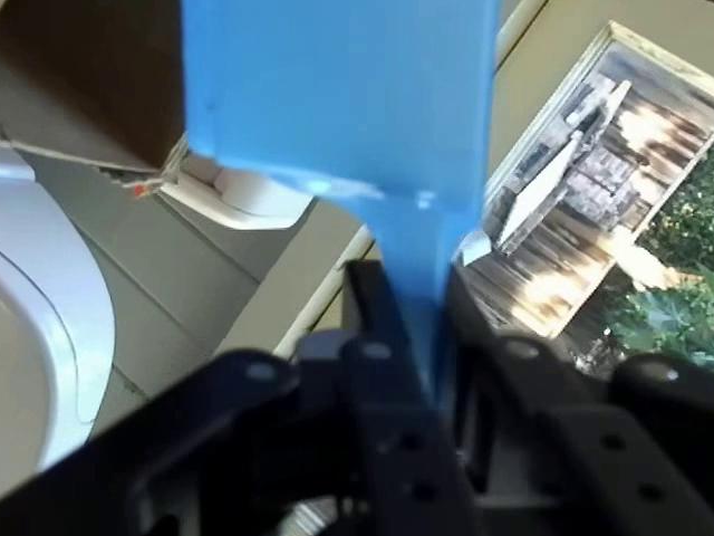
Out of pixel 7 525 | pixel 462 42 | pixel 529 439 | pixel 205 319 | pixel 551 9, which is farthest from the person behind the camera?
pixel 205 319

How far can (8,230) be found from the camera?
495mm

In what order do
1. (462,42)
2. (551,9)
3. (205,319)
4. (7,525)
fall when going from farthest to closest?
(205,319) > (551,9) > (462,42) > (7,525)

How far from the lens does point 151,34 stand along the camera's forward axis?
27.3cm

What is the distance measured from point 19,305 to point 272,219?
0.532 feet

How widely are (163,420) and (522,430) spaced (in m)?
0.047

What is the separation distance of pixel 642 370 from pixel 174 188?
0.355m

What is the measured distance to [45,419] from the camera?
503 mm

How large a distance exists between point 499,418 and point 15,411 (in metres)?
0.448

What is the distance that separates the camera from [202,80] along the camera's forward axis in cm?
14.6

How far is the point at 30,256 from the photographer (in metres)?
0.496

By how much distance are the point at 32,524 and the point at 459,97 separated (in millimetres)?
98

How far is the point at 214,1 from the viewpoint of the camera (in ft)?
0.464

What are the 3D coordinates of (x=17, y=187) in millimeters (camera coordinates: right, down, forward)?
(-234, -56, 539)

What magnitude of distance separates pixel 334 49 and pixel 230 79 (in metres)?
0.020

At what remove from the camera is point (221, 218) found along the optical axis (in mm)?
454

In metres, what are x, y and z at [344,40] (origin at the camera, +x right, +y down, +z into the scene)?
(-0.002, -0.040, 0.144)

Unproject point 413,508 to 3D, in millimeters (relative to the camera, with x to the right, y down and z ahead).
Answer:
(6, 25, 88)

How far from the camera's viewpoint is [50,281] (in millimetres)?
501

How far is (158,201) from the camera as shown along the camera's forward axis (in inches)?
31.27

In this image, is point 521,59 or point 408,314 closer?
point 408,314

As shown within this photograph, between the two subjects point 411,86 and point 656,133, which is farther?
point 656,133

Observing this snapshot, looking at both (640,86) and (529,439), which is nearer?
(529,439)
